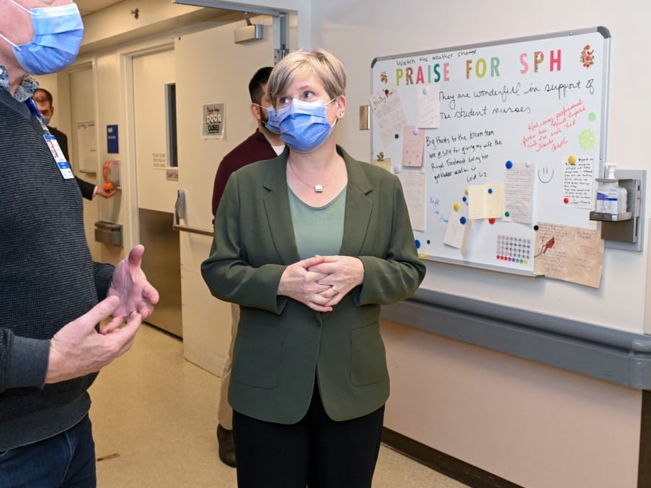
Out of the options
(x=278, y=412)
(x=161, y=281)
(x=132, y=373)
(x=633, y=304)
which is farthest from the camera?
(x=161, y=281)

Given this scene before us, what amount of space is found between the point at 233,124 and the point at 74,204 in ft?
8.37

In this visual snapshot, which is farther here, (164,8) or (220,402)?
(164,8)

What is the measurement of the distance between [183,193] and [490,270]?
2227mm

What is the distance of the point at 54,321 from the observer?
1.15 metres

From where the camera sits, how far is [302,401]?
161 cm

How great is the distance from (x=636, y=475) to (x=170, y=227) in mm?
3468

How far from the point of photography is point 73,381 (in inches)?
47.1

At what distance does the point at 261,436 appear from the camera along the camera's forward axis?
164 cm

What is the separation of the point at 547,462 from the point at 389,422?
824 mm

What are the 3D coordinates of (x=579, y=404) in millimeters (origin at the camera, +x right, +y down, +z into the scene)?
(891, 564, 2374)

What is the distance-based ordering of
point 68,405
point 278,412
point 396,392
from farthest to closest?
point 396,392, point 278,412, point 68,405

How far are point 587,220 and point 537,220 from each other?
0.20m

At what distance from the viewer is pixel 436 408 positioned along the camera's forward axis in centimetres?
290

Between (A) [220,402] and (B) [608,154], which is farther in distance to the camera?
(A) [220,402]

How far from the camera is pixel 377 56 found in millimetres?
3017

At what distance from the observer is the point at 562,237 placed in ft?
7.67

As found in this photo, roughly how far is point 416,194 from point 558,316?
80cm

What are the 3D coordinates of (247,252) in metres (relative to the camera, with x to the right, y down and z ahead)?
(-0.20, 0.02, 1.72)

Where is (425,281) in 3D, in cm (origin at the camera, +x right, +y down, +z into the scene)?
(43, 16, 288)

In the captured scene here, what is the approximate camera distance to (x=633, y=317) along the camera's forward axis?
2170 mm

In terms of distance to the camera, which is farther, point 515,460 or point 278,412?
point 515,460

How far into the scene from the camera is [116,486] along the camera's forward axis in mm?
2811
